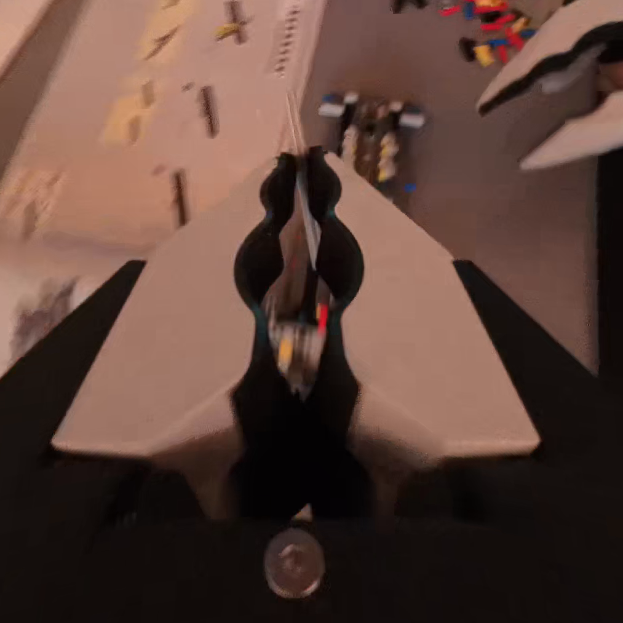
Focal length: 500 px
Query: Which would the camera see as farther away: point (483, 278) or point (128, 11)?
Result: point (128, 11)
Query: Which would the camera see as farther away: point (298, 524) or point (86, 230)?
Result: point (86, 230)
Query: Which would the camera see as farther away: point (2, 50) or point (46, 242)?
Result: point (2, 50)
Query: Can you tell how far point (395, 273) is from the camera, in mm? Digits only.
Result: 94
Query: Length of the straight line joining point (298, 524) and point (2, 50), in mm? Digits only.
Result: 444
